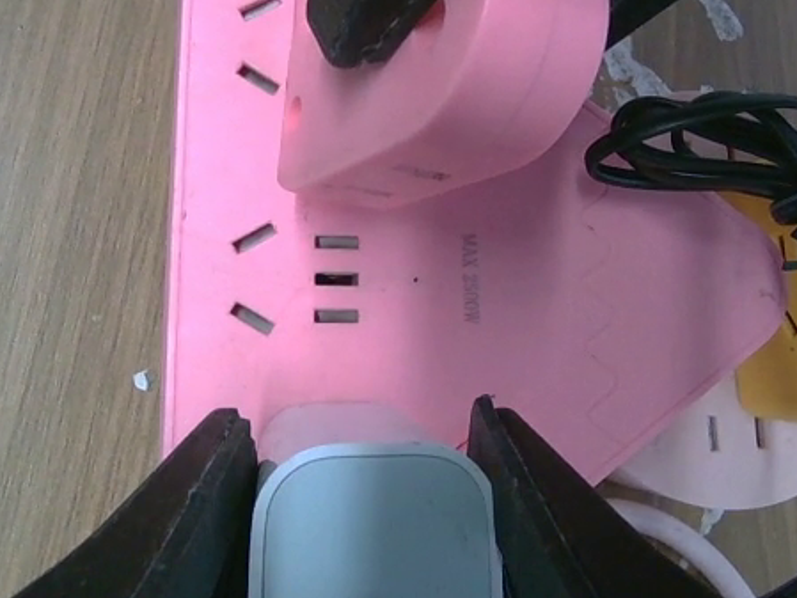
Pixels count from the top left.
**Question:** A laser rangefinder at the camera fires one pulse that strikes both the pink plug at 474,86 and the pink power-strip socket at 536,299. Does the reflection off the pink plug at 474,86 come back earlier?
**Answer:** Yes

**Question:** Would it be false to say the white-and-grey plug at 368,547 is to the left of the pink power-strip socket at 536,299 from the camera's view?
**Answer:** No

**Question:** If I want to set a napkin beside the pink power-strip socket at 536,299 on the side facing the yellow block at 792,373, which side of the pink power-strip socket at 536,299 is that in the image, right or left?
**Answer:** Right

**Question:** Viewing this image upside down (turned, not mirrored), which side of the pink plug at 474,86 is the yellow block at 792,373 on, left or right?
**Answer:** Left

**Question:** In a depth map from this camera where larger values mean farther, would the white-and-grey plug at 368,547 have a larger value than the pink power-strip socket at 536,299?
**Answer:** No

